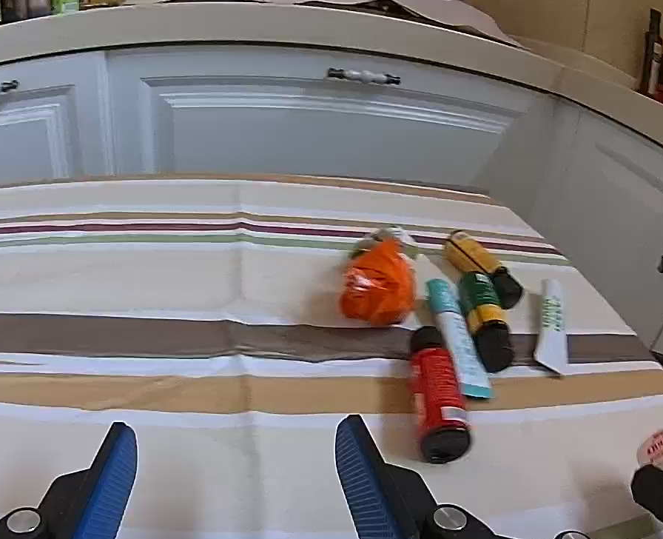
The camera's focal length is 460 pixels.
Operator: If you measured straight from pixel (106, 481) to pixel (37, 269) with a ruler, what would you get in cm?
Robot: 23.3 cm
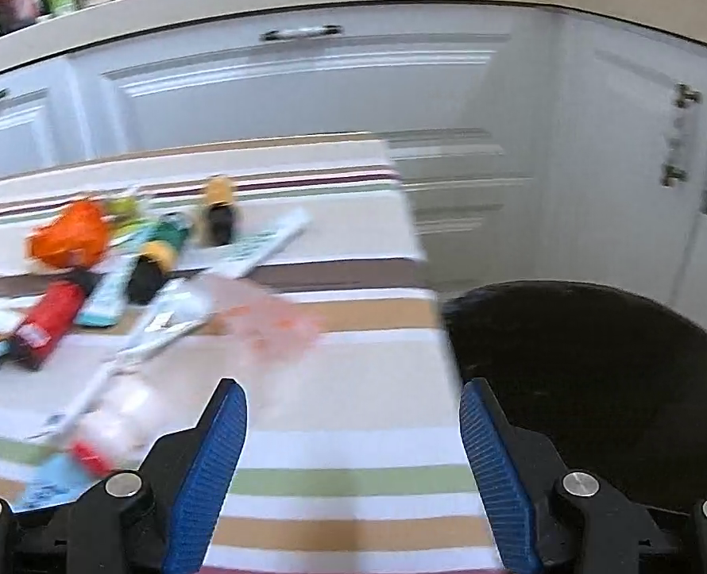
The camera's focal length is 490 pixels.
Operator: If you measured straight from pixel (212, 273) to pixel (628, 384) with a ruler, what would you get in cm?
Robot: 33.3 cm
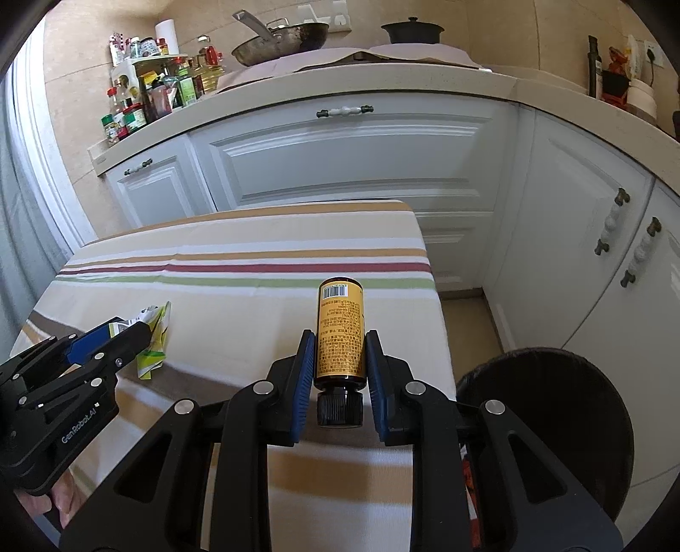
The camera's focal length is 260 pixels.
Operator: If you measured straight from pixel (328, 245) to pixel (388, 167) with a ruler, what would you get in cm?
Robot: 41.1 cm
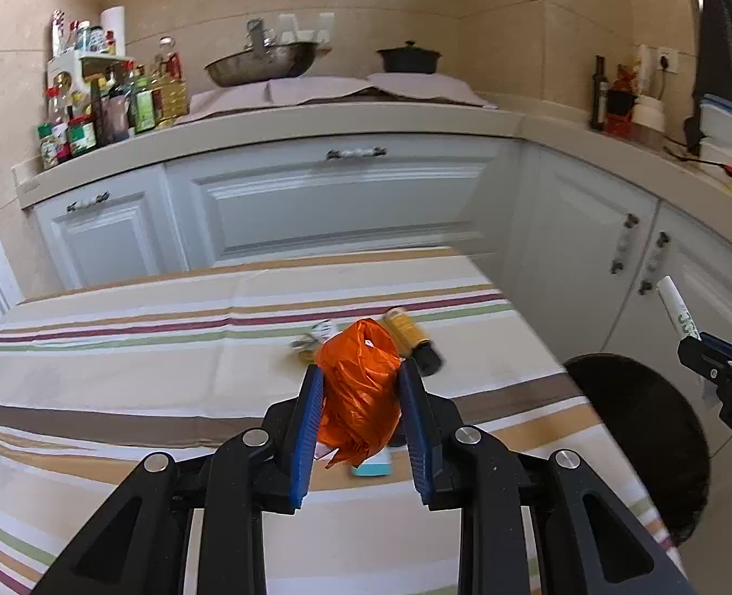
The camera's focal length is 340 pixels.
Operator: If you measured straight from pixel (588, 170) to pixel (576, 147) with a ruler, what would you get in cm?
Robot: 5.3 cm
